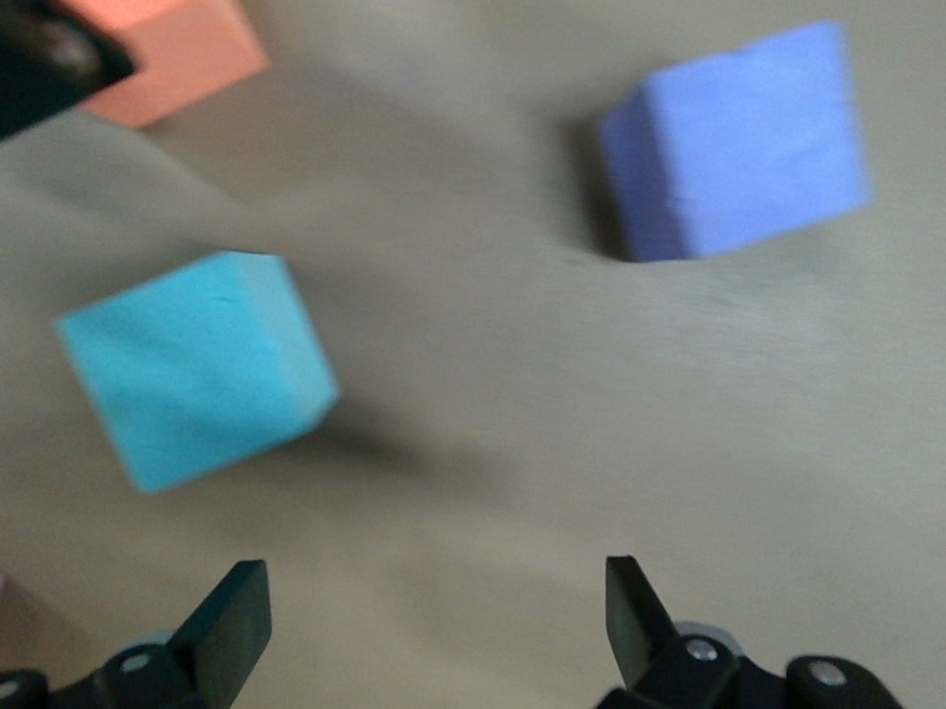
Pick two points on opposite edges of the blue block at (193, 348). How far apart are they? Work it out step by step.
True size ≈ 6.1 cm
Endpoints: (164, 276), (239, 458)
Size in pixels = sqrt((239 - 164)^2 + (458 - 276)^2) = 197 px
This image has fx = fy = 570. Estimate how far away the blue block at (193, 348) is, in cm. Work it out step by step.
Distance = focal length * true size / size in pixels = 570 * 6.1 / 197 = 17.6 cm
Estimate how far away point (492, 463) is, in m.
0.249
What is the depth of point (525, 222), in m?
0.235
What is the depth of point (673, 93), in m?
0.175
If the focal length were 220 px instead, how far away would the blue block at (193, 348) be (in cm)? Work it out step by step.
Distance = focal length * true size / size in pixels = 220 * 6.1 / 197 = 6.8 cm
